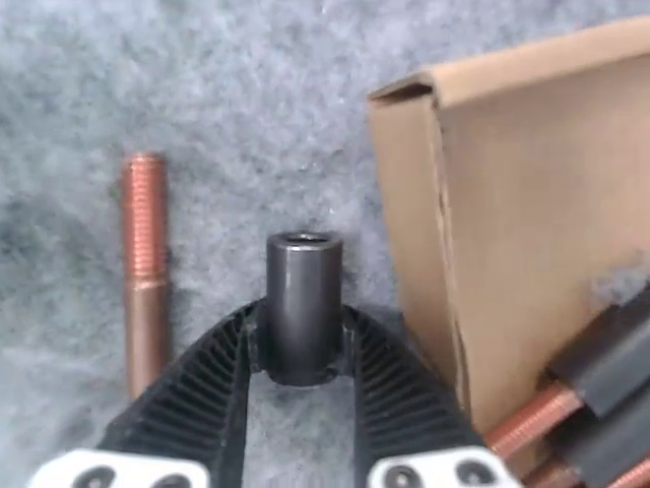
[INFO] the cardboard box at (x=488, y=203) observed depth: 15.0 cm.
[INFO] the bolt at (x=145, y=276) observed depth: 13.1 cm.
[INFO] the dark sleeve at (x=302, y=305) observed depth: 11.5 cm.
